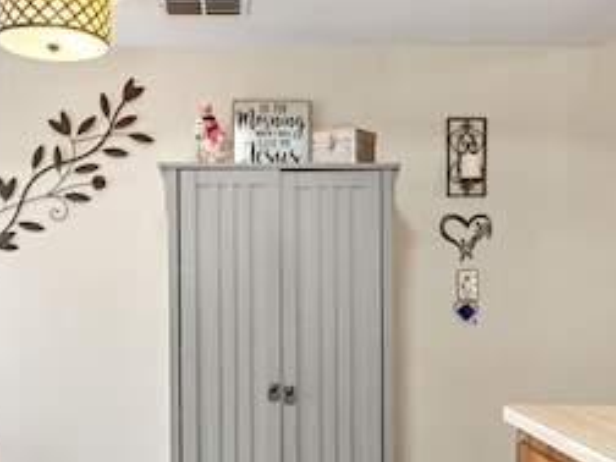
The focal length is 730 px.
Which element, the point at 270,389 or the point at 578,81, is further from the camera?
the point at 578,81

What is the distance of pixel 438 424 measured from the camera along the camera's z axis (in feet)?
10.4

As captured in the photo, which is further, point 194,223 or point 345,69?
point 345,69

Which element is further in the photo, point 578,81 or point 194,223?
point 578,81

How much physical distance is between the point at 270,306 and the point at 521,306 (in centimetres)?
119

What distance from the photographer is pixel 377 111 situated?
3205 mm

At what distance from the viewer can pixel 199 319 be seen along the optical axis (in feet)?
8.63

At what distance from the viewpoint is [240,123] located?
3076mm

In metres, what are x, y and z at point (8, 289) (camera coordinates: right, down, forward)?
(-1.29, 0.26, 3.01)

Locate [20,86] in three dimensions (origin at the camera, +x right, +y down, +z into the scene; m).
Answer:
(-1.24, -0.61, 3.06)

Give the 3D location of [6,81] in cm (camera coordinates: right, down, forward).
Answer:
(-130, -63, 305)

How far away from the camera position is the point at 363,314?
2.69 m

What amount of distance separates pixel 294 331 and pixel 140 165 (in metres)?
1.02

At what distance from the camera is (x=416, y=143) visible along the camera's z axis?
321cm

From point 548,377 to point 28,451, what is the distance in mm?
2266

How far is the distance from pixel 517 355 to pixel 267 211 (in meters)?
1.32

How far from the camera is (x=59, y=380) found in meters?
3.02

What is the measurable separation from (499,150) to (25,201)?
2.04m

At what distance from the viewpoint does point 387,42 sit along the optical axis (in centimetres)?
317

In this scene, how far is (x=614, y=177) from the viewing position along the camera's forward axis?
10.8 ft

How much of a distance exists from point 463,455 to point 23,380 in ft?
6.33
